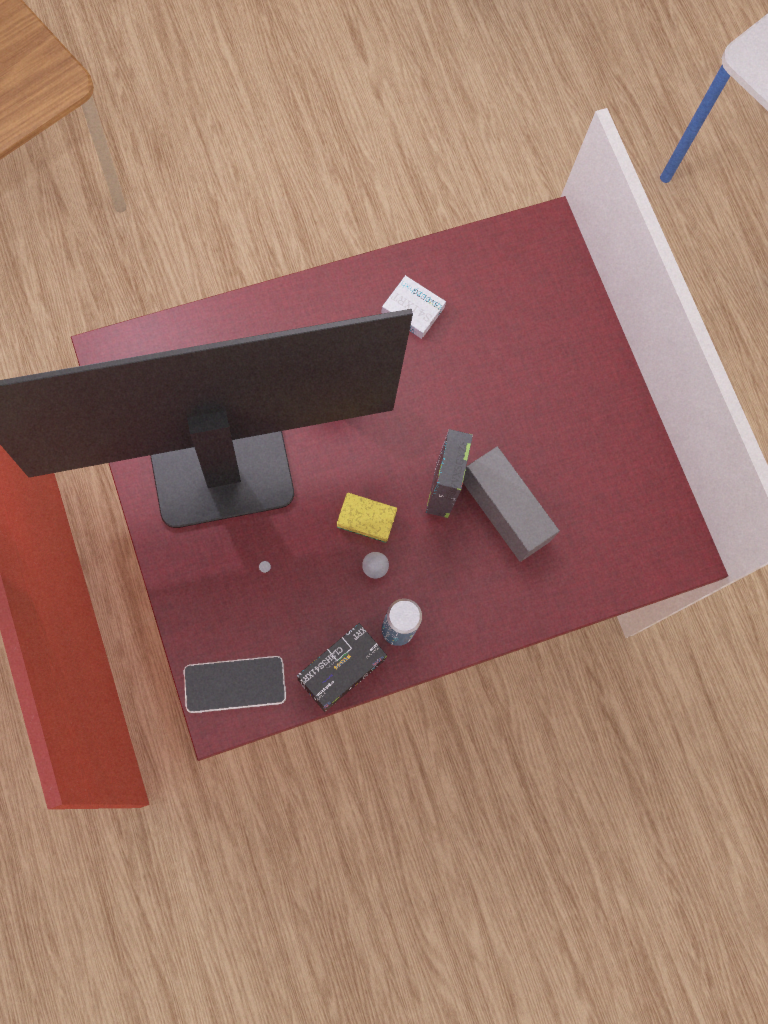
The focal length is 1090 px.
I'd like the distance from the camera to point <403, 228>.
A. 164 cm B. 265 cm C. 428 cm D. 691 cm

B

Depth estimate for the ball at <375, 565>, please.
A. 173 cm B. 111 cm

A

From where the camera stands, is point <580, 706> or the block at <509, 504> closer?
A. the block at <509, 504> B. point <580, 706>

A

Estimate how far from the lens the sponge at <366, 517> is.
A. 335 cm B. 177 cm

B

